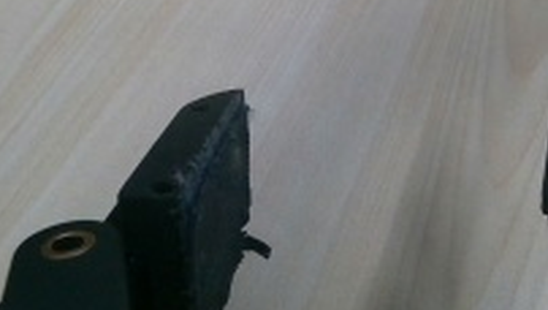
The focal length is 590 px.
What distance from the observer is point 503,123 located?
17.4cm

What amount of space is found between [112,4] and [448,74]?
0.398 ft

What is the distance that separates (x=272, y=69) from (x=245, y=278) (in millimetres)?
70

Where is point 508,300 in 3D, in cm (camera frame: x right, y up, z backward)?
(6.0, -3.7, -14.8)

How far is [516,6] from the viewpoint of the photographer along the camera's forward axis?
19.9cm

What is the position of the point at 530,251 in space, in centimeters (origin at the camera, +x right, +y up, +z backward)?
(6.9, -2.6, -15.3)

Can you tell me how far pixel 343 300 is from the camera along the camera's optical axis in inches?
6.00

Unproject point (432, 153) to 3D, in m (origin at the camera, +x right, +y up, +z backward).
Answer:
(0.047, 0.000, -0.172)

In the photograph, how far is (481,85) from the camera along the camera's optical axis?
18.3 cm

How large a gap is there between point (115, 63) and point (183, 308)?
138mm

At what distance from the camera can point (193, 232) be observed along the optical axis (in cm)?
7.6

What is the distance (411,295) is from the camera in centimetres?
15.1

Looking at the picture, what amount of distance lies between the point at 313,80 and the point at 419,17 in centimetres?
4.6

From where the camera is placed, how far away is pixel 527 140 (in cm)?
17.1

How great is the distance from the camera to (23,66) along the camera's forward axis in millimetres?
203

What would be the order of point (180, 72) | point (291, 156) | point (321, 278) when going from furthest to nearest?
point (180, 72), point (291, 156), point (321, 278)

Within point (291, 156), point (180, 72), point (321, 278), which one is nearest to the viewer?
point (321, 278)

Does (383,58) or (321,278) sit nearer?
(321,278)

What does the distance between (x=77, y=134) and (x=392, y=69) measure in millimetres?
100

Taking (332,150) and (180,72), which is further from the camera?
(180,72)

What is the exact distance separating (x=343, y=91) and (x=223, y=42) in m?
0.05

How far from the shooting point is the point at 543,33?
192mm

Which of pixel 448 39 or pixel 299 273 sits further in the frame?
pixel 448 39
